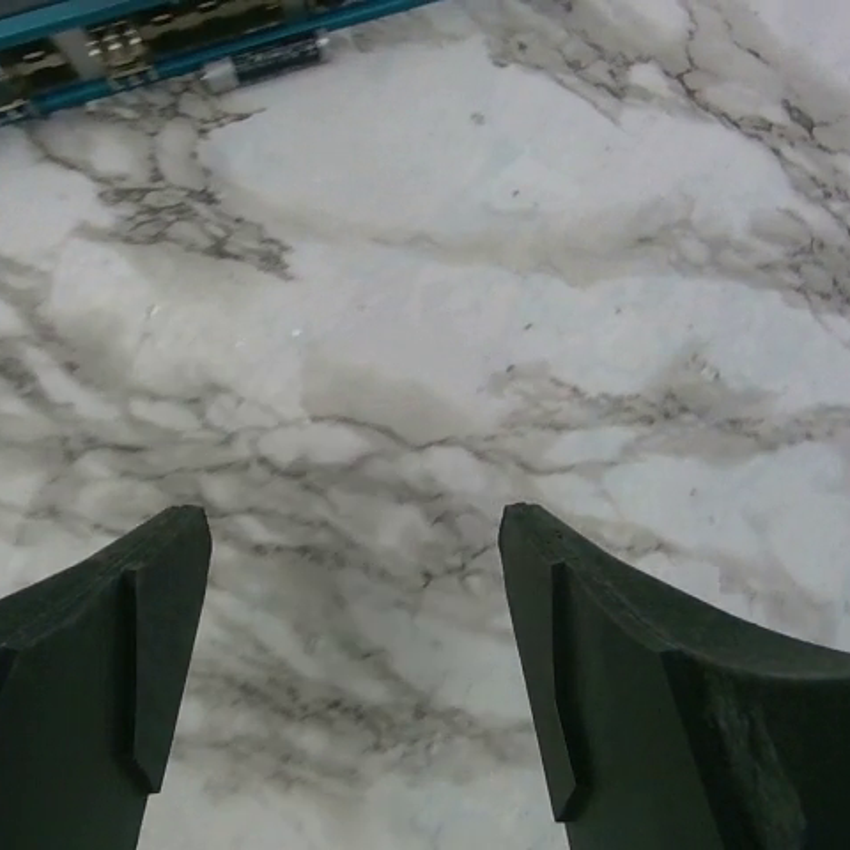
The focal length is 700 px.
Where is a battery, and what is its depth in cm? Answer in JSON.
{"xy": [303, 52], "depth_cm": 22.4}
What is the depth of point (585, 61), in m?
0.231
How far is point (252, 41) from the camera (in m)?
0.221
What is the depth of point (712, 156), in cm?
23.0
